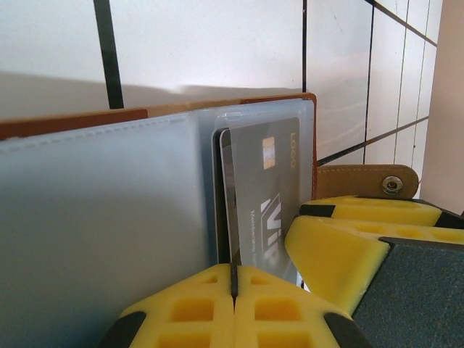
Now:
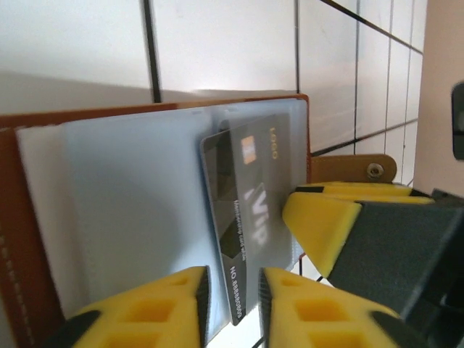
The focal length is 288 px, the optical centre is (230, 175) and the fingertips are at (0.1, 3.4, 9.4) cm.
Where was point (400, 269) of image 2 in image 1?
[439, 330]
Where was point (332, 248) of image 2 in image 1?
[349, 296]
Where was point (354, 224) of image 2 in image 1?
[378, 268]
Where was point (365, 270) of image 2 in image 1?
[391, 328]
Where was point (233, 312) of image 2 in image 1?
out of view
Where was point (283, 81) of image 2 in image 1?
[286, 75]
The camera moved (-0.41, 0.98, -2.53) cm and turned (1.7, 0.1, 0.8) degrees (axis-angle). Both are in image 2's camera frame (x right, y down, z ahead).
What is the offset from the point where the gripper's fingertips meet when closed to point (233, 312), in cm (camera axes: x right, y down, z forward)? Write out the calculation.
Match in image 1: out of view, so can't triangulate
Depth ≈ 12.2 cm
Right of the camera = (x - centre x) · depth / focal length = (233 - 230) · 12.2 / 288 = 0.1 cm
Down from the camera = (y - centre y) · depth / focal length = (312 - 175) · 12.2 / 288 = 5.8 cm
Offset = (right, down, depth) - fingertips = (0.1, 5.8, 12.2) - (0.1, 3.4, 9.4) = (0.0, 2.4, 2.8) cm
Between the fingers? no
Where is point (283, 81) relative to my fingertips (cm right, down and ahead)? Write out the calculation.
Match in image 1: (286, 75)
Lens distortion: small
Without the rotation = (286, 75) rotated by (-1.7, -0.1, -0.8) degrees = (284, 84)
Disparity in y = 84 - 81 = 3 px, too small to triangulate
Depth ≈ 15.9 cm
Right of the camera = (x - centre x) · depth / focal length = (283 - 230) · 15.9 / 288 = 2.9 cm
Down from the camera = (y - centre y) · depth / focal length = (81 - 175) · 15.9 / 288 = -5.2 cm
Offset = (right, down, depth) - fingertips = (2.9, -5.2, 15.9) - (0.1, 3.4, 9.4) = (2.8, -8.6, 6.5) cm
Between the fingers? no
